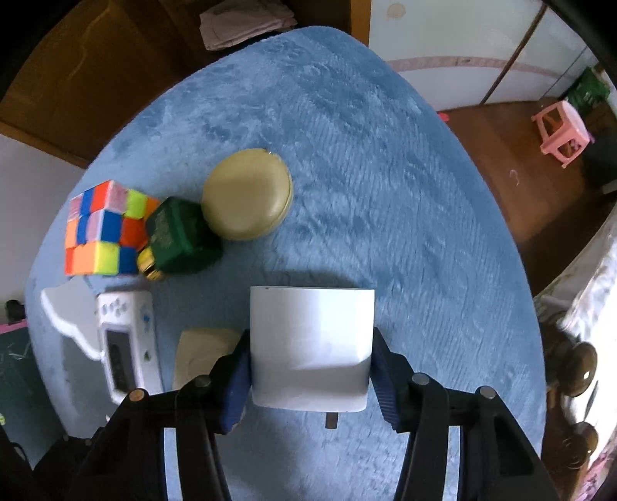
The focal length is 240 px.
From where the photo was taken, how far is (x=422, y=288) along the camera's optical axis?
12.3 cm

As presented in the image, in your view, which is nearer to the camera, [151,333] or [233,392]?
[233,392]

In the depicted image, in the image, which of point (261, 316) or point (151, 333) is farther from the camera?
point (151, 333)

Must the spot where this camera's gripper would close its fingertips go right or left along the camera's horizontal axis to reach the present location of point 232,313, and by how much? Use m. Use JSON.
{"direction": "left", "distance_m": 0.044}

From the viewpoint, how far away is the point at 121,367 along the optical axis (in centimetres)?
11.4

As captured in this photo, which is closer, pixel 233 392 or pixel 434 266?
pixel 233 392

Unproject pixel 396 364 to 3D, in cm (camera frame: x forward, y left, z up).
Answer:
(8.1, -3.5, -3.8)

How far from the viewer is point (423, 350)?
0.386 feet

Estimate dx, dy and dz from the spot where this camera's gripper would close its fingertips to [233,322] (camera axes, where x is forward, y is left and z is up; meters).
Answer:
(0.004, 0.043, 0.003)

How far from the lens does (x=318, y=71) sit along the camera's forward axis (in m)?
0.139

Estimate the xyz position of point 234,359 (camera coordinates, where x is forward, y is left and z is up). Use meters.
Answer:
(0.086, 0.028, -0.037)

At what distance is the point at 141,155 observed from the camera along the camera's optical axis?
156 millimetres

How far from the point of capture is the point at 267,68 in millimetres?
146

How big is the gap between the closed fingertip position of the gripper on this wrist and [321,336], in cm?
3.9

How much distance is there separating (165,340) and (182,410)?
101 millimetres

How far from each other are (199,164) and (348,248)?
4.70 inches

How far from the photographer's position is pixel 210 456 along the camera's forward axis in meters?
0.041

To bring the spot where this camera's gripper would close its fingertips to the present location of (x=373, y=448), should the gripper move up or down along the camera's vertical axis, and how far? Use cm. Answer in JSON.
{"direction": "down", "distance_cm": 8.2}

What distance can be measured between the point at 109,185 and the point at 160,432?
0.440ft

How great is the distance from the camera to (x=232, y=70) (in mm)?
150

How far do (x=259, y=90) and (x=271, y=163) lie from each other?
91mm

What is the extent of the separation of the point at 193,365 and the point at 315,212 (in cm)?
10.5

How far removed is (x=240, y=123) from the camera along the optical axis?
0.477 feet

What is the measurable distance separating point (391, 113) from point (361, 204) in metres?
0.075

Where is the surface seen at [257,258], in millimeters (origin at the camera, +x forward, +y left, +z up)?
(132, 27, 4)
